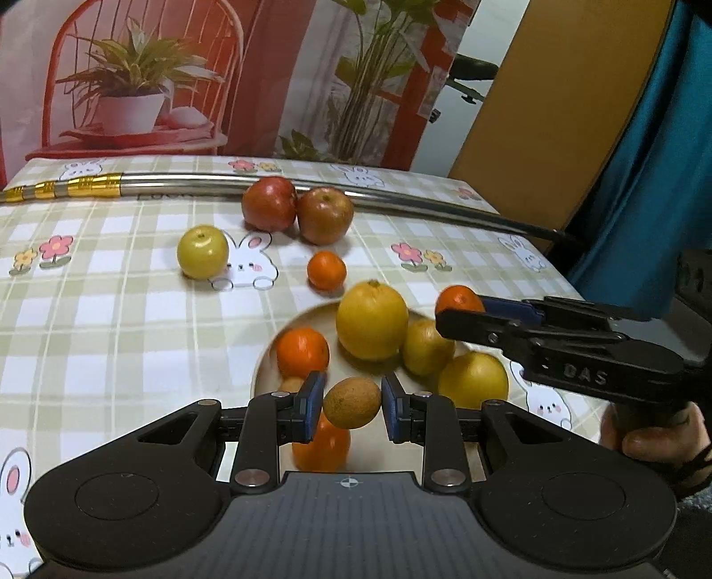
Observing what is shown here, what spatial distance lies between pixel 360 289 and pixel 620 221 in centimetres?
62.1

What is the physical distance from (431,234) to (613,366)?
0.382 metres

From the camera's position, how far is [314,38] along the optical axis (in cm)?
51.2

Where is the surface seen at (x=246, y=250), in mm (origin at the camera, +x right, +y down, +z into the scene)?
(-102, -46, 313)

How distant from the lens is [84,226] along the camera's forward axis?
0.260 metres

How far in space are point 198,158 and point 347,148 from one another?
417 millimetres

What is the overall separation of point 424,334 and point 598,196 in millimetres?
677

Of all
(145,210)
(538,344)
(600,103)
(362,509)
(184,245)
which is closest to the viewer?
(362,509)

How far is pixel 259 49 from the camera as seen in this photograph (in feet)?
1.602

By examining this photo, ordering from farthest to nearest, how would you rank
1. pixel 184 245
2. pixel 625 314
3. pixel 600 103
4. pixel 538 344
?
pixel 600 103 > pixel 184 245 > pixel 625 314 > pixel 538 344

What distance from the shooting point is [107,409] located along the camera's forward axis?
16.3cm

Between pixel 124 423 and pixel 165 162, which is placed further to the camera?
pixel 165 162

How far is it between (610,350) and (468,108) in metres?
1.149

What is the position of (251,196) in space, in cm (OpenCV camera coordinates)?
(-9.8, -10.1, 30.7)

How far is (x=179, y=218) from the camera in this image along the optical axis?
1.036 ft

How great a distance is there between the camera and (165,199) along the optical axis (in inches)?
13.08

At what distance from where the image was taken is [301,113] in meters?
0.639

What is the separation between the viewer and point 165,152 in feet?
1.837

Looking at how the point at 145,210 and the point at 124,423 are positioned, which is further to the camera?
the point at 145,210

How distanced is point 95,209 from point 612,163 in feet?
3.054

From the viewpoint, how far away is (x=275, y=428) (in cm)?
8.1

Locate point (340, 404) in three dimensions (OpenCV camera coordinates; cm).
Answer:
(-0.4, 4.1, 12.3)

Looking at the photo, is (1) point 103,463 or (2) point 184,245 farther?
(2) point 184,245
